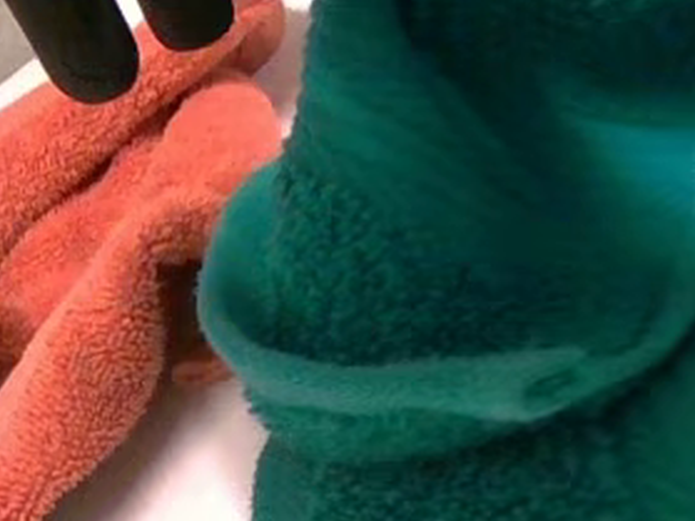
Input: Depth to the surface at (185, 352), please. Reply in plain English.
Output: That's 25.5 centimetres.
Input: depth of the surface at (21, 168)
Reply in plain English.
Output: About 31.1 centimetres from the camera.
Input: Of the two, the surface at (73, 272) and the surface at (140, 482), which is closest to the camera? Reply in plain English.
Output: Going with the surface at (140, 482).
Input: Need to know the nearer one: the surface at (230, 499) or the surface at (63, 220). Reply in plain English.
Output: The surface at (230, 499).
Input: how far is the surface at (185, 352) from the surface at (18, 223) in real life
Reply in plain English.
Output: Roughly 9.1 centimetres.
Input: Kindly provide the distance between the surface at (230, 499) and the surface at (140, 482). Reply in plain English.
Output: About 2.7 centimetres.
